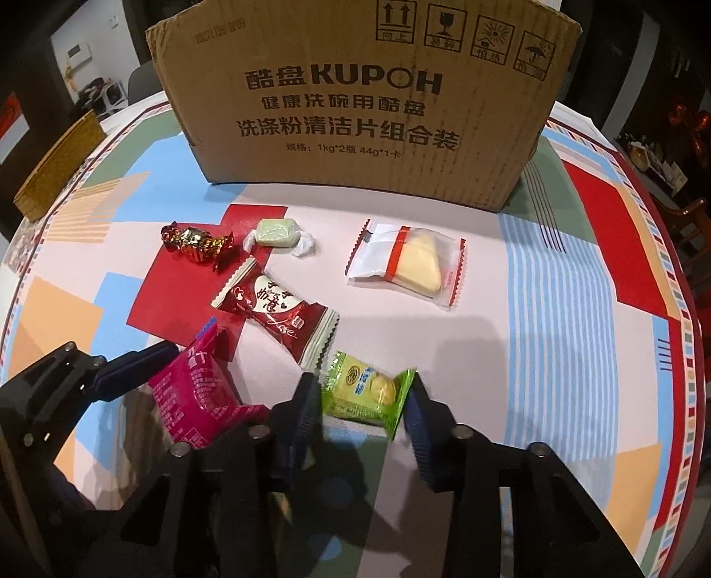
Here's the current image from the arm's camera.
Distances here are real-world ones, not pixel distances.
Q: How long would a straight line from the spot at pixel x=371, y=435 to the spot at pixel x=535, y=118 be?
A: 17.7cm
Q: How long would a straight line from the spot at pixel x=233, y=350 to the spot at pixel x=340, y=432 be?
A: 6.9cm
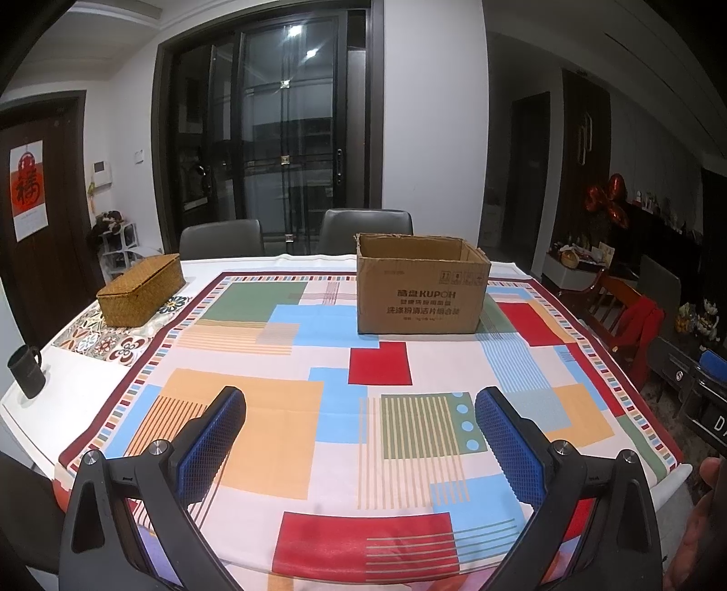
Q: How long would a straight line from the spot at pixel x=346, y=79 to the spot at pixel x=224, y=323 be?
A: 148.6cm
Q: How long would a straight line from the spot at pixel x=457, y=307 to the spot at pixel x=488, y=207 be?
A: 338.6cm
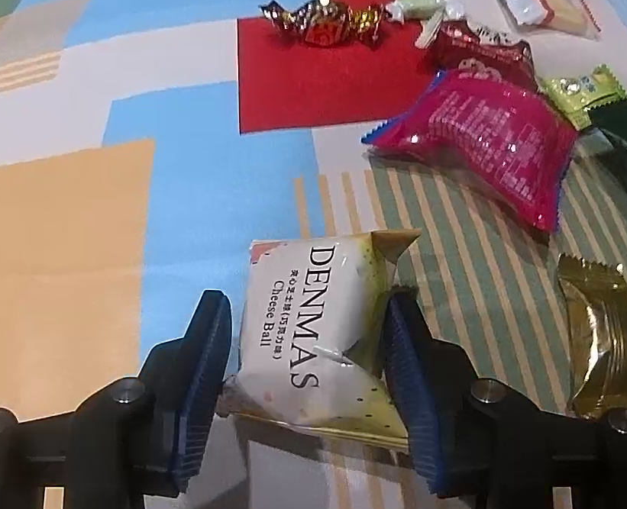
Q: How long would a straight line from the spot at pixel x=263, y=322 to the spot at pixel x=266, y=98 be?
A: 11.9cm
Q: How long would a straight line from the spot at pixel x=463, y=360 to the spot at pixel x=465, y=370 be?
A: 0.3cm
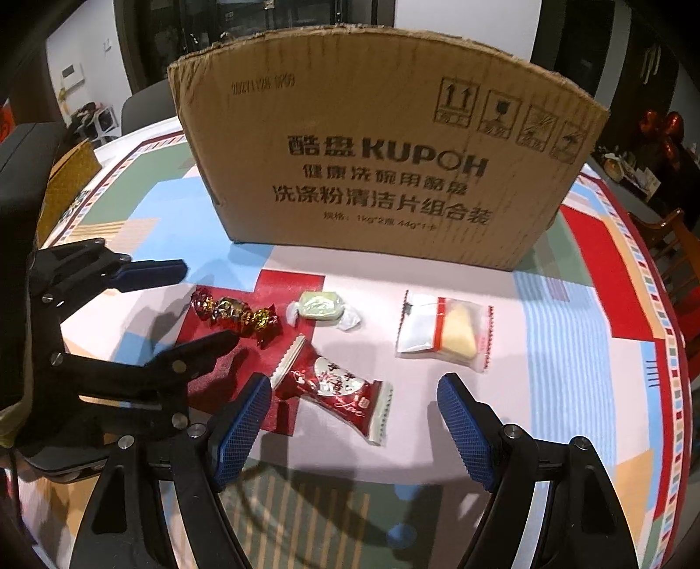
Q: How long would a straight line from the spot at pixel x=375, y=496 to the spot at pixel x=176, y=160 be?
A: 45.3cm
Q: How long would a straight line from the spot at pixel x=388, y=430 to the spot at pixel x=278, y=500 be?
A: 7.2cm
